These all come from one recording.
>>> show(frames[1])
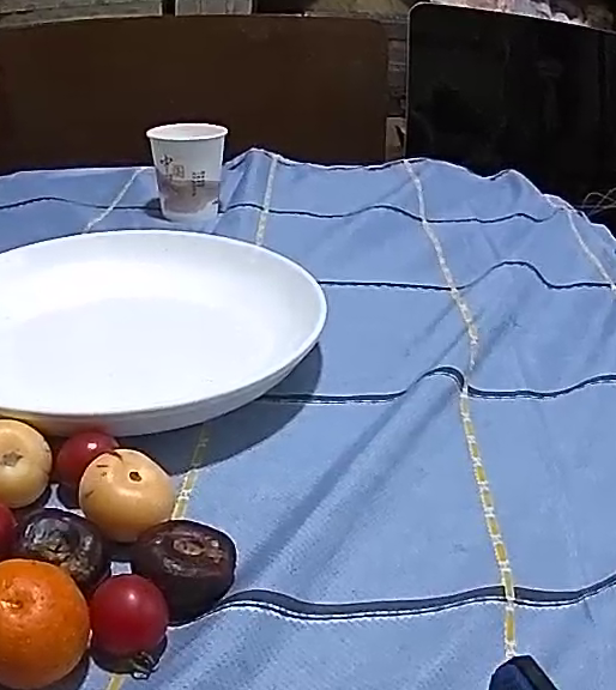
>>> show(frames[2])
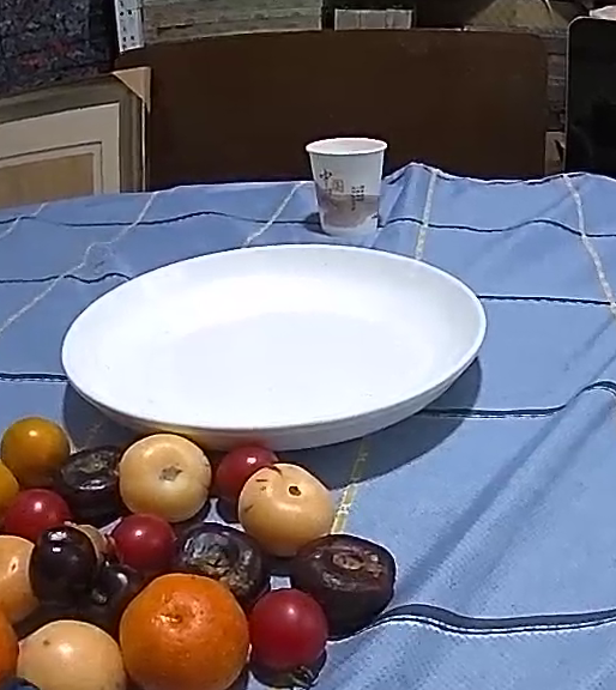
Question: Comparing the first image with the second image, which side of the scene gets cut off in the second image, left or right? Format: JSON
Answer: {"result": "right"}

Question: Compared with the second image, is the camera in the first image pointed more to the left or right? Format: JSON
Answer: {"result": "right"}

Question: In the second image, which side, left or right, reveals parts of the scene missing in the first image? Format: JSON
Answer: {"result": "left"}

